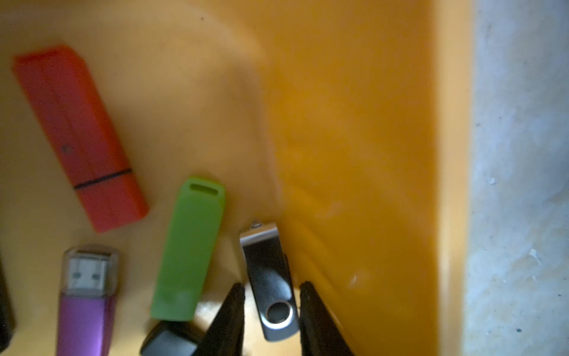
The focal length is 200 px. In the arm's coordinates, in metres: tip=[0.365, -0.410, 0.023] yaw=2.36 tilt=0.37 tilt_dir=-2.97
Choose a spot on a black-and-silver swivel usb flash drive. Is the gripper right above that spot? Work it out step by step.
Black-and-silver swivel usb flash drive: at (267, 271)
Where the gripper would land: (278, 290)
Gap right in the picture ≈ -0.006 m
Gap up in the picture ≈ 0.013 m
Picture right, in the arm's axes = (cos(yaw), sin(yaw)) = (cos(2.36), sin(2.36)) = (-0.710, 0.704)
Picture up, in the arm's axes = (-sin(yaw), cos(yaw)) = (-0.704, -0.710)
Move = gap right · picture right + gap up · picture up = -0.006 · (-0.710, 0.704) + 0.013 · (-0.704, -0.710) = (-0.005, -0.013) m
Target = tip + move = (0.365, -0.410) + (-0.005, -0.013) = (0.360, -0.423) m
Distance to move = √((-0.005)² + (-0.013)²) = 0.014 m
Lined up (within 0.02 m)? 0.014 < 0.02, so yes
